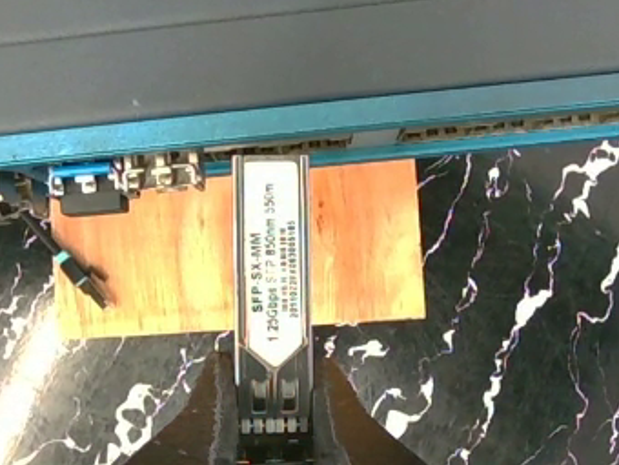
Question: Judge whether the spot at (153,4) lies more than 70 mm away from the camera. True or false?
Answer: true

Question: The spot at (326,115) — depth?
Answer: 124 mm

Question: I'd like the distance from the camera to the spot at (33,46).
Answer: 125 mm

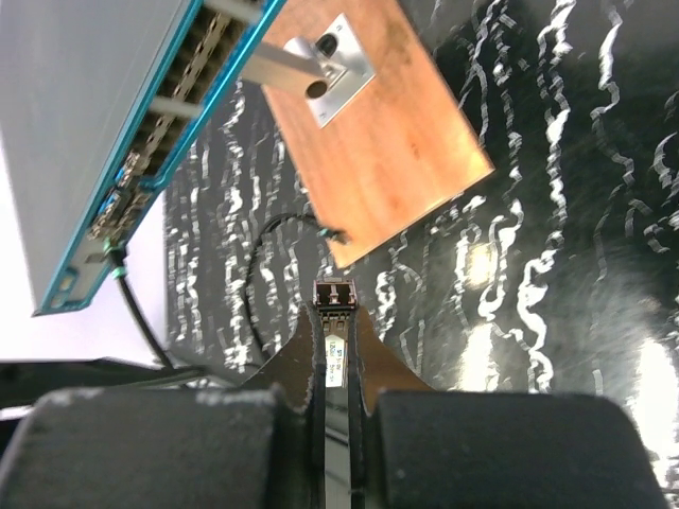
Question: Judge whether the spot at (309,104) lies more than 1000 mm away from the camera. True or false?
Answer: false

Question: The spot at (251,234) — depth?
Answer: 663 mm

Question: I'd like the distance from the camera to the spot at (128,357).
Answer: 861 mm

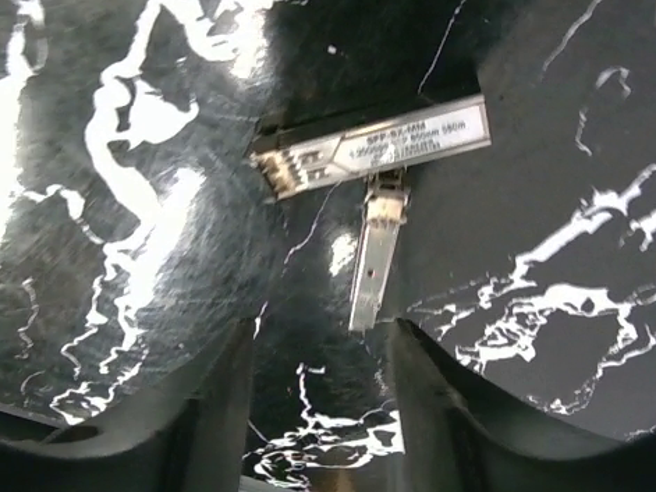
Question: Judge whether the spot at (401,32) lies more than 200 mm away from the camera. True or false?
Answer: false

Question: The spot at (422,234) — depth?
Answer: 159 mm

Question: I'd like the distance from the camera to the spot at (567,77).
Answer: 121 mm

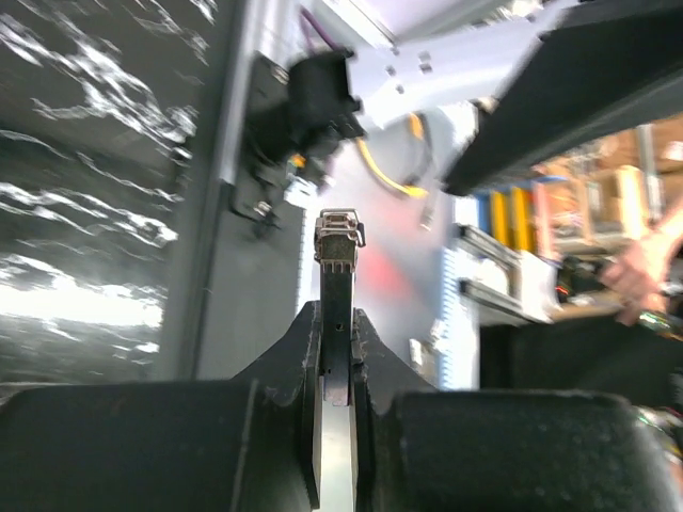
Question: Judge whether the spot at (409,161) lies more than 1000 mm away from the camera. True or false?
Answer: false

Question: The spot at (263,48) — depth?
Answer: 499 mm

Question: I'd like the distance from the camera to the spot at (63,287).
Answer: 323 mm

